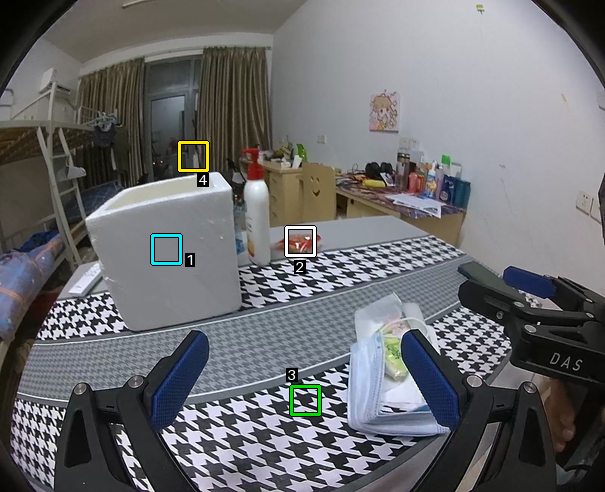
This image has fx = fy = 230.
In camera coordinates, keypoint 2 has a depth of 0.447 m.
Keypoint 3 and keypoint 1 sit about 0.207 m from each other.
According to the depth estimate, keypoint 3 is 0.190 m from the camera.
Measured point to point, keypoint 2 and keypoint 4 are 3.668 m apart.
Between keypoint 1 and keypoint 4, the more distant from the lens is keypoint 4.
